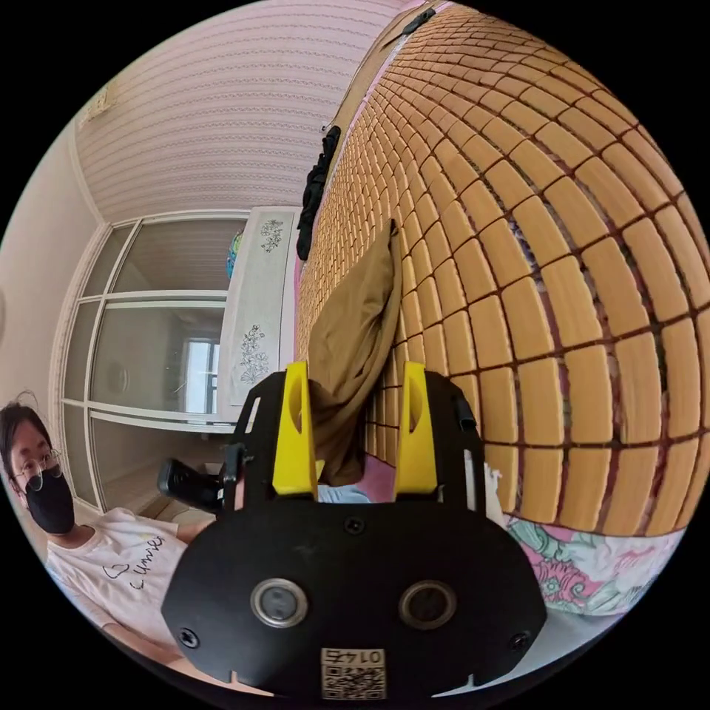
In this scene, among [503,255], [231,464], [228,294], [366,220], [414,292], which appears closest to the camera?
[231,464]

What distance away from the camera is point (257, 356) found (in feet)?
4.118

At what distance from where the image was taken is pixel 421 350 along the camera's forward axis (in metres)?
0.162

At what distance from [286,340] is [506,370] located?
53.39 inches

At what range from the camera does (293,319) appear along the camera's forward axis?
136.9 cm

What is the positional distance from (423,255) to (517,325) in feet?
0.343

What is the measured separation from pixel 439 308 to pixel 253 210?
211.5 cm

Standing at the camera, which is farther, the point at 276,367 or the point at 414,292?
the point at 276,367

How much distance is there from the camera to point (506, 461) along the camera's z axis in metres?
0.086

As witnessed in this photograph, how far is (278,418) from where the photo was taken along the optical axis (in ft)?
0.260

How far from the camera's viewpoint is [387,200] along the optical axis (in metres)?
0.225

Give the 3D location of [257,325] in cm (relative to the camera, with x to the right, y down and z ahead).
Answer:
(-66.1, -24.5, 129.3)

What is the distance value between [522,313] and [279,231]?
6.220ft

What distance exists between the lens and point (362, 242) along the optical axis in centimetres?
30.6

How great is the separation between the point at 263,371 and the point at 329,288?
95.7 centimetres

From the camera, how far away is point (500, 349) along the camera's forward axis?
0.097m

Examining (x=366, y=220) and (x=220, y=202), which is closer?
(x=366, y=220)

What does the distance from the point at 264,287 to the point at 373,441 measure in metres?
1.460

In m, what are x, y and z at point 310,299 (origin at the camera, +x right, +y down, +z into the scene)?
(-0.164, -0.231, 0.738)

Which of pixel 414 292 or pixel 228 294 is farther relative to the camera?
pixel 228 294

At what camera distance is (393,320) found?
0.186 meters

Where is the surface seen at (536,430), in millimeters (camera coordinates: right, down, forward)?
(87, 33, 73)

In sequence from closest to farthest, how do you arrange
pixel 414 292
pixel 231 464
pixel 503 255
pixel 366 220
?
pixel 231 464 → pixel 503 255 → pixel 414 292 → pixel 366 220
